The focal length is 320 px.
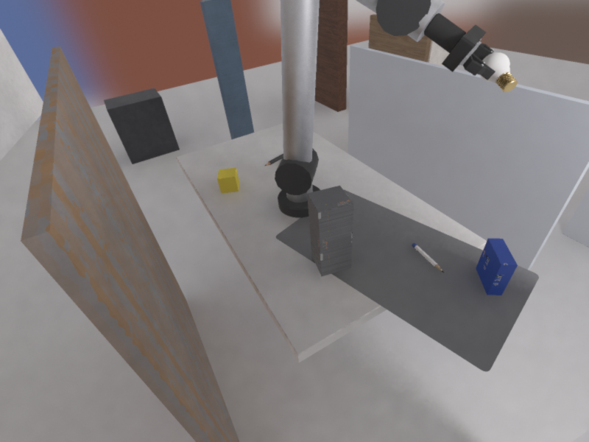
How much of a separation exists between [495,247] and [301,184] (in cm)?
44.6

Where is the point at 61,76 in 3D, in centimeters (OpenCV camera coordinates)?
(-49.4, -30.7, 68.5)

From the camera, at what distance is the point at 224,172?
3.317 ft

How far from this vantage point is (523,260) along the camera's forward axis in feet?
3.42

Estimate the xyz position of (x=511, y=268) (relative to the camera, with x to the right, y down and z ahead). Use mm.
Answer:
(402, 88, 599)

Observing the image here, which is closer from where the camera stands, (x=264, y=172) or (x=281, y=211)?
(x=281, y=211)

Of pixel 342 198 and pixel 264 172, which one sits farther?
pixel 264 172

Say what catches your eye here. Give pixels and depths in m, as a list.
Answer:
- cube (228, 180): 0.991 m
- pencil (426, 256): 0.735 m
- bulb (501, 71): 0.601 m
- box (495, 267): 0.617 m

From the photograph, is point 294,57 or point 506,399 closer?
point 294,57

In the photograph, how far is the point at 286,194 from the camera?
925mm

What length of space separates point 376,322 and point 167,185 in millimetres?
1893

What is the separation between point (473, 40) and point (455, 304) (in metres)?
0.49

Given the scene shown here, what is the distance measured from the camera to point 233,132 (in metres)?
2.12

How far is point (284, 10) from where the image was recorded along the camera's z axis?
1.987ft

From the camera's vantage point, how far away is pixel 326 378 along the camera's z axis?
1.30 metres

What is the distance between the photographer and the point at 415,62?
43.86 inches

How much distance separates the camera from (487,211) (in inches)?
42.94

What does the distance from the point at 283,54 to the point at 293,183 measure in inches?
11.65
